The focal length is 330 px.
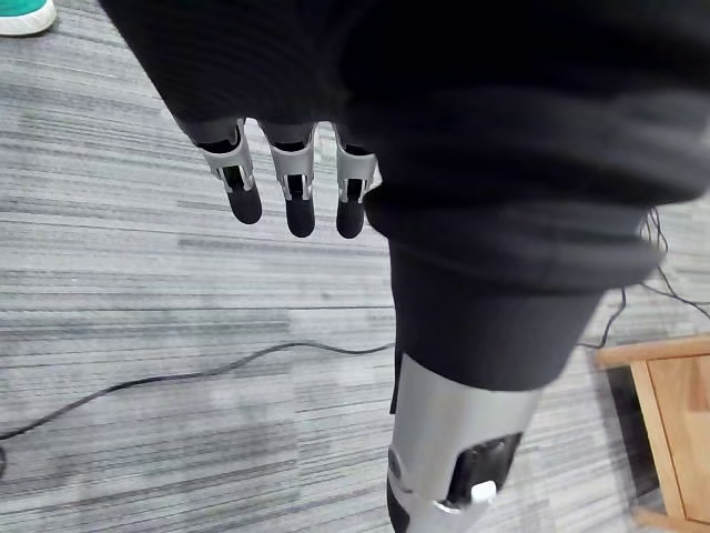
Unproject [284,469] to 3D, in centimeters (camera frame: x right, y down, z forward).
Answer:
(-12.6, 30.8, 54.0)

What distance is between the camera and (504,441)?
0.199ft

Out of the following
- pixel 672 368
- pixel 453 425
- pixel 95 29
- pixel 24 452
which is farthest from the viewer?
pixel 672 368

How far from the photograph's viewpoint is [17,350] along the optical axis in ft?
1.52

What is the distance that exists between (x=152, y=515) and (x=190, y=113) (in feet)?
1.91

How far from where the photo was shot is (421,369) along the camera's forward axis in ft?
0.20

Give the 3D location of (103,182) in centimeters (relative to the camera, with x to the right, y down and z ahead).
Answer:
(-43.2, -15.7, 56.0)

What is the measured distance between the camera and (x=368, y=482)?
58.6cm

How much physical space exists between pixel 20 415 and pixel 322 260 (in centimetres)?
48.7

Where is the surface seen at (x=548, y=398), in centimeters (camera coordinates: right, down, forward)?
(44.9, 29.2, 81.5)

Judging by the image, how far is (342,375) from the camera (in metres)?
0.62

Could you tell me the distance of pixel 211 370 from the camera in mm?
539

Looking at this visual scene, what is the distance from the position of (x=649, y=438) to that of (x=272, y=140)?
3.847 ft

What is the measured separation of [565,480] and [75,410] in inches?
37.45

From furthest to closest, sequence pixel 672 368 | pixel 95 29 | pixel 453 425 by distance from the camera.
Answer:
pixel 672 368
pixel 95 29
pixel 453 425

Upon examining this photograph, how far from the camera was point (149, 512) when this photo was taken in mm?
462

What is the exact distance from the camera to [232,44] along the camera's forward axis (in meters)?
0.06

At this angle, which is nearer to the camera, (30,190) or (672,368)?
(30,190)

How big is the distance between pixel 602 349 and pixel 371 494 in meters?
0.78

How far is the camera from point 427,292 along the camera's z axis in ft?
0.19

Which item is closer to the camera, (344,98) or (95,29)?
(344,98)

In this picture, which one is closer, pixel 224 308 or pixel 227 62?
pixel 227 62

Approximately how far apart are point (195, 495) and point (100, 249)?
0.40 m
